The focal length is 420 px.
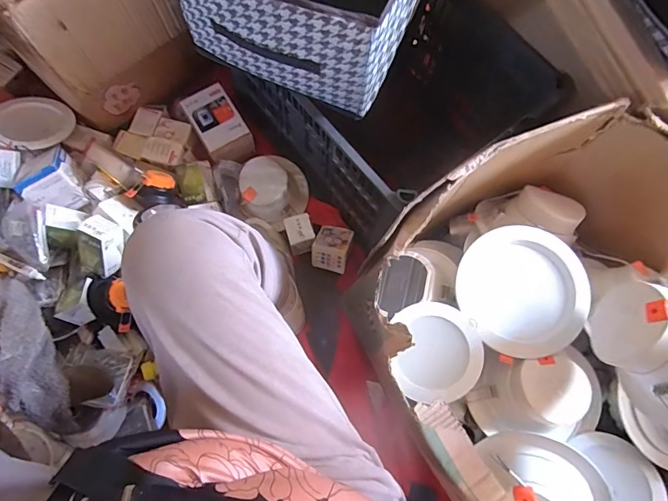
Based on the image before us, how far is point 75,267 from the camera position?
29.06 inches

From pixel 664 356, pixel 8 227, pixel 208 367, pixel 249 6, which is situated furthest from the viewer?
pixel 8 227

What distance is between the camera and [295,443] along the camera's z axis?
14.19 inches

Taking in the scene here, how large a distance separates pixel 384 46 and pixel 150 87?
0.533 meters

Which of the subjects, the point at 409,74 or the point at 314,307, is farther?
the point at 409,74

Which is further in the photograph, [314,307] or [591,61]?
[314,307]

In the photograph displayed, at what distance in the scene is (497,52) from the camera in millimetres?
778

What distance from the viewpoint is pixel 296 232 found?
0.790m

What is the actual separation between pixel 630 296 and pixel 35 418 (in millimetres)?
658

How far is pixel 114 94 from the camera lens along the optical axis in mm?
788

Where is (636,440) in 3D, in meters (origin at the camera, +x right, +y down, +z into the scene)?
(0.426, 0.271, 0.610)

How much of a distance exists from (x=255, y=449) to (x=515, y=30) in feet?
2.444

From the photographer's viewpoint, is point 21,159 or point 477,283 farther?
point 21,159

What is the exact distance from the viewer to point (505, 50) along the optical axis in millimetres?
764

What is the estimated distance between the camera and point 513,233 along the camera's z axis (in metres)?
0.639

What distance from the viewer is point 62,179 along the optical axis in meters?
0.694

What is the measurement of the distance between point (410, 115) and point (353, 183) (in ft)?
1.069

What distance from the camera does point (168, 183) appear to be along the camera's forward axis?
75.8 cm

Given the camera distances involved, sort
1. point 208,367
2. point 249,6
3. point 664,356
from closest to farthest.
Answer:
point 208,367 → point 664,356 → point 249,6

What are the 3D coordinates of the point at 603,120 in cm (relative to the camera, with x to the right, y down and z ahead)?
(35.1, -16.9, 58.8)

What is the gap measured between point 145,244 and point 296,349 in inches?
6.83

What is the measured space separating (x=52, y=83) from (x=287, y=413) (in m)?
0.698

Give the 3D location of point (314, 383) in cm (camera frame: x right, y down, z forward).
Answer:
(-2.0, 13.1, 40.3)
